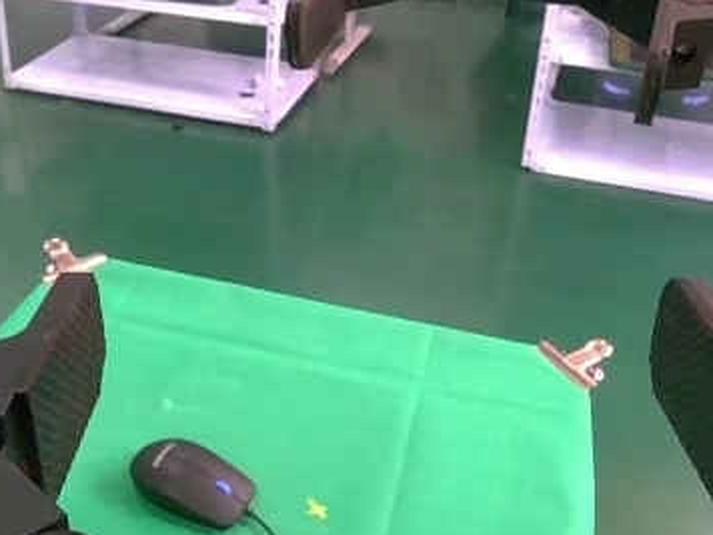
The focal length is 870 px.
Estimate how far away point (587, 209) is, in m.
2.470
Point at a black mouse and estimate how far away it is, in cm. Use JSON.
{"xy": [189, 479], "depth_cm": 68.6}
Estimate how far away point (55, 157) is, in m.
2.594
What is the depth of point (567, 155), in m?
2.652
